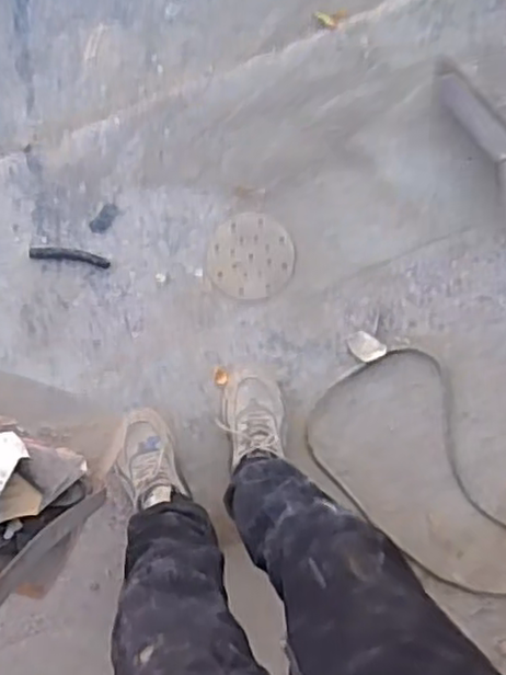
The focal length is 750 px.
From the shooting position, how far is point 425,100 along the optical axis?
124.6 cm

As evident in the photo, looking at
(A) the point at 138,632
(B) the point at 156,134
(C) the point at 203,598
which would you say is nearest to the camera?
(A) the point at 138,632

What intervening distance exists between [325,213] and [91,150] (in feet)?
1.30

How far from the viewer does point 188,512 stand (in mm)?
1153

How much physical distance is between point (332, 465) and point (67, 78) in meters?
0.78

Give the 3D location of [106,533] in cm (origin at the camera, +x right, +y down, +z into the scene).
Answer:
(-26.1, 34.6, 128.9)

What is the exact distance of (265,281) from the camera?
1.26 metres

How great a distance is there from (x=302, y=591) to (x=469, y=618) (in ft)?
2.41

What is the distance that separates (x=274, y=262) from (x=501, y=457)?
52.8 centimetres

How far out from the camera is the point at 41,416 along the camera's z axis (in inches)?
39.87

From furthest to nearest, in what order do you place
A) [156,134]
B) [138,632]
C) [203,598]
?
[156,134]
[203,598]
[138,632]

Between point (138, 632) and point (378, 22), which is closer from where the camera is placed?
point (138, 632)

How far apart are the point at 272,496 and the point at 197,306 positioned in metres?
0.34

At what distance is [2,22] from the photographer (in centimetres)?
116.3

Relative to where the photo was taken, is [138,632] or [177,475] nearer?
[138,632]

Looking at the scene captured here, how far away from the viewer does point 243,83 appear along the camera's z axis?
1.22 metres

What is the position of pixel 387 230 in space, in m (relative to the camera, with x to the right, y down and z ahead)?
(0.218, -0.175, 1.275)

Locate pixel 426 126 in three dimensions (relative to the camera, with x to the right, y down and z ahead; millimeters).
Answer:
(277, -341, 1258)

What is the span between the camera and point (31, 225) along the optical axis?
47.04 inches

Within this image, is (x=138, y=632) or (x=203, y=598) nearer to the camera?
(x=138, y=632)

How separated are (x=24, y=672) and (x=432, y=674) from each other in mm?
966

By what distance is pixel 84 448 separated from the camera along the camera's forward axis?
1.03m

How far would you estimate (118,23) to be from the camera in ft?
3.90
